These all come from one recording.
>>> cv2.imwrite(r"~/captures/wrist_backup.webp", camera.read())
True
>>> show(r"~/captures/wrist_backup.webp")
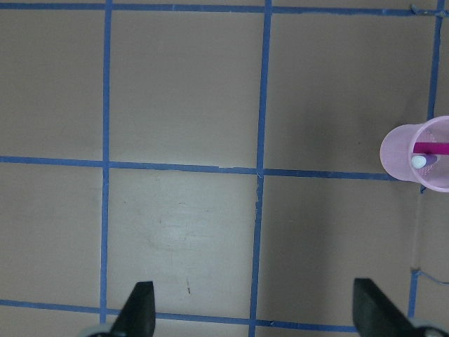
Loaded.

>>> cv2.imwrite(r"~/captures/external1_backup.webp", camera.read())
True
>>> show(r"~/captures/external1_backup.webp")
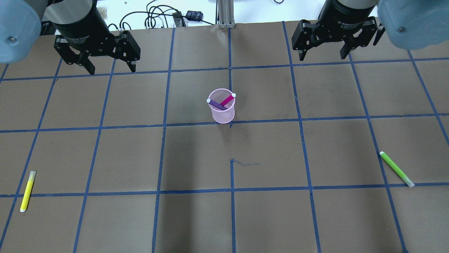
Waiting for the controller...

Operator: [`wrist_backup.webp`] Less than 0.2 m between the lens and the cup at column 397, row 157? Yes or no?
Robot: No
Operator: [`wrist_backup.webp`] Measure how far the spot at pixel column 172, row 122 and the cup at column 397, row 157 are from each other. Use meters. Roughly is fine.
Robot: Somewhere around 0.32 m.
